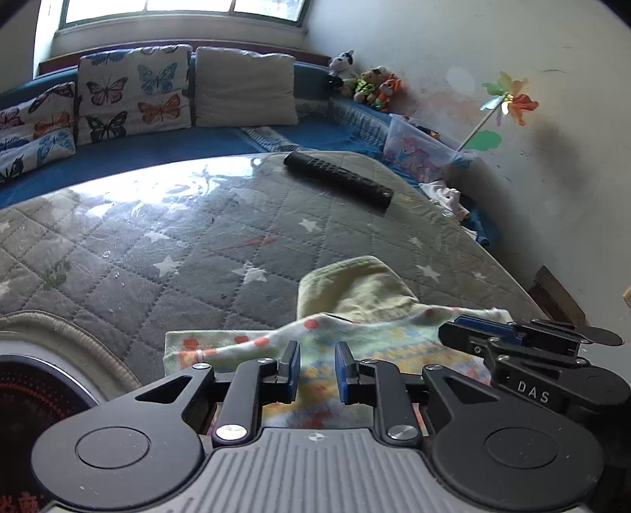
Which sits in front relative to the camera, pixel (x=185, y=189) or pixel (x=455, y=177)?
pixel (x=185, y=189)
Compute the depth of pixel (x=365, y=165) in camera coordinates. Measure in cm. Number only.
49.1
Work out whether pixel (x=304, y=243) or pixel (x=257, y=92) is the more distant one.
pixel (x=257, y=92)
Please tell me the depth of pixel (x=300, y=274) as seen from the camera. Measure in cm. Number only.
26.0
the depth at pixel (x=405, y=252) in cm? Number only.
33.0
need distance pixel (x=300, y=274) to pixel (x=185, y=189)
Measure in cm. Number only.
17.7
